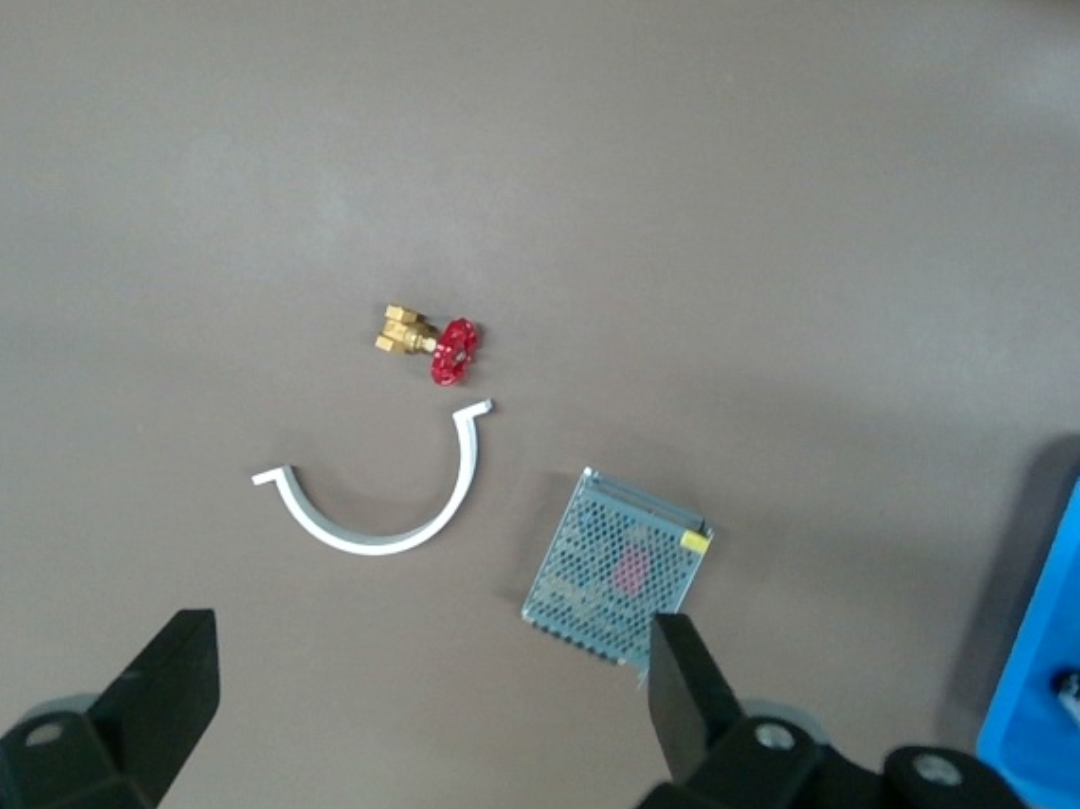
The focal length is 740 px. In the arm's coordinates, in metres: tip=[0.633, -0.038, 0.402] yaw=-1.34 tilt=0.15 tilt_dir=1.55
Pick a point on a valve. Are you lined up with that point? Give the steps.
Valve: at (408, 334)
Spot straight below the gripper: (542, 427)
Error right in the picture ≈ -0.098 m
Error up in the picture ≈ 0.074 m
Picture right, in the arm's axes = (cos(yaw), sin(yaw)) = (cos(-1.34), sin(-1.34)) = (0.229, -0.973)
Picture up, in the arm's axes = (-sin(yaw), cos(yaw)) = (0.973, 0.229)
Move = error right × picture right + error up × picture up = -0.098 × (0.229, -0.973) + 0.074 × (0.973, 0.229) = (0.050, 0.112) m
New position = tip + move = (0.633, -0.038) + (0.050, 0.112) = (0.683, 0.074) m
Length of the move = √(0.050² + 0.112²) = 0.123 m
Lined up (within 0.02 m)? 0.123 ≥ 0.02, so no
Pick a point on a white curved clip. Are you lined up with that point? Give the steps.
White curved clip: at (374, 546)
Spot straight below the gripper: (542, 427)
Error right in the picture ≈ -0.132 m
Error up in the picture ≈ -0.091 m
Picture right, in the arm's axes = (cos(yaw), sin(yaw)) = (cos(-1.34), sin(-1.34)) = (0.229, -0.973)
Picture up, in the arm's axes = (-sin(yaw), cos(yaw)) = (0.973, 0.229)
Move = error right × picture right + error up × picture up = -0.132 × (0.229, -0.973) + (-0.091) × (0.973, 0.229) = (-0.119, 0.108) m
New position = tip + move = (0.633, -0.038) + (-0.119, 0.108) = (0.514, 0.070) m
Length of the move = √((-0.119)² + 0.108²) = 0.161 m
Lined up (within 0.02 m)? 0.161 ≥ 0.02, so no
